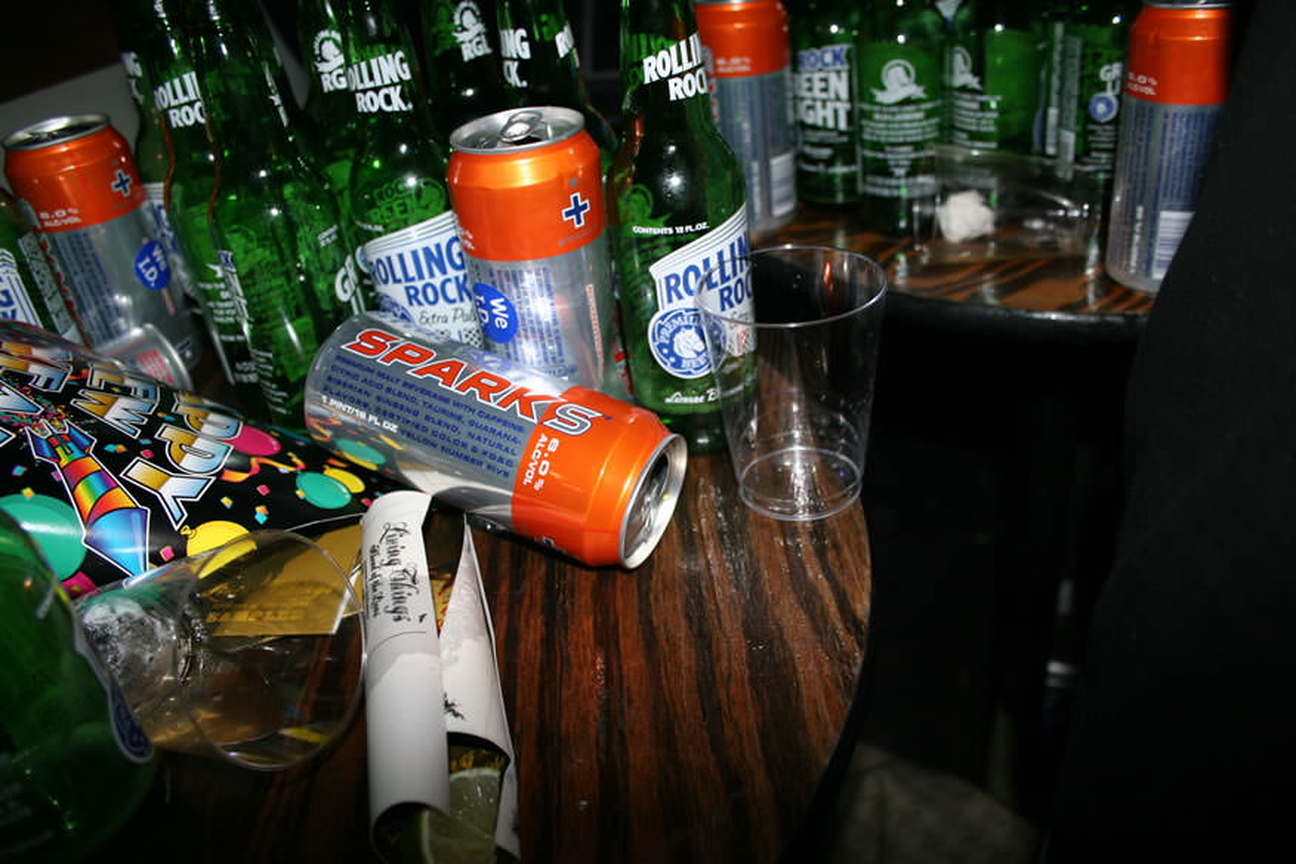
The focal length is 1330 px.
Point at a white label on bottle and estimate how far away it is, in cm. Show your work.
Location: (684, 289)
Edge pixels: (665, 369), (741, 209)
Apparent size = √((741 - 665)² + (369 - 209)²) = 177 px
Physical size ≈ 7.2 cm
Distance = focal length × physical size / apparent size = 1330 × 7.2 / 177 = 54.1 cm
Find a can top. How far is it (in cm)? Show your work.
Location: (517, 129)
Edge pixels: (450, 141), (583, 119)
Apparent size = √((583 - 450)² + (141 - 119)²) = 135 px
Physical size ≈ 5.3 cm
Distance = focal length × physical size / apparent size = 1330 × 5.3 / 135 = 52.2 cm
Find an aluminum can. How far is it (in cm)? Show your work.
Location: (496, 440)
Edge pixels: (312, 366), (673, 508)
Apparent size = √((673 - 312)² + (508 - 366)²) = 388 px
Physical size ≈ 14.9 cm
Distance = focal length × physical size / apparent size = 1330 × 14.9 / 388 = 51.1 cm
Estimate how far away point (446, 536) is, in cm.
51.9
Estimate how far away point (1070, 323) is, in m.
0.612
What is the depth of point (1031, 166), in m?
0.700
